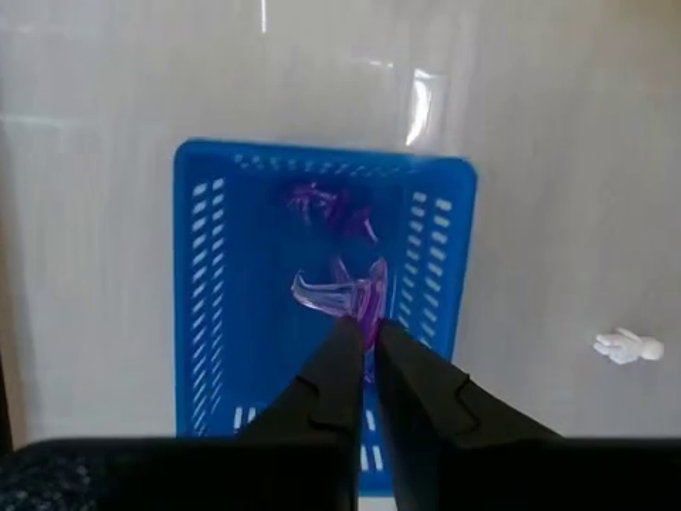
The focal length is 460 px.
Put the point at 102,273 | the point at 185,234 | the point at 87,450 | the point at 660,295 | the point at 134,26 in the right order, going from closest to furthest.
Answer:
1. the point at 87,450
2. the point at 185,234
3. the point at 134,26
4. the point at 102,273
5. the point at 660,295

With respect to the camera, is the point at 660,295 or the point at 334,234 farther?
the point at 660,295

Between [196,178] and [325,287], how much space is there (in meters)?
0.09

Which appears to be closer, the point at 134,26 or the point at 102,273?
the point at 134,26

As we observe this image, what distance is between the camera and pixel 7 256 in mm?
222

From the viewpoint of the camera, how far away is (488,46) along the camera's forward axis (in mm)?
219

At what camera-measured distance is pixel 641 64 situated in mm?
228

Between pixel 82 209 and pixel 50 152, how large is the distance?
0.03 metres

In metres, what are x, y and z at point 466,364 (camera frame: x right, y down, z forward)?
(0.071, 0.062, 0.261)

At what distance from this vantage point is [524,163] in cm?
23.5

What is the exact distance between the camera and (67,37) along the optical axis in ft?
0.66

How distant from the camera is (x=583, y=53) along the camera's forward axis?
0.22 metres

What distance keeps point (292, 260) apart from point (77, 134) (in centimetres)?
11.8

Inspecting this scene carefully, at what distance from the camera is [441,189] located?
0.630 feet

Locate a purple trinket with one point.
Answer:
(349, 297)

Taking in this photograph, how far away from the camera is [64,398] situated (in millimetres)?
244

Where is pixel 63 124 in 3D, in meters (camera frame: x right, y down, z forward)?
(-0.129, -0.061, 0.209)

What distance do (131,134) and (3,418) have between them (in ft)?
0.56
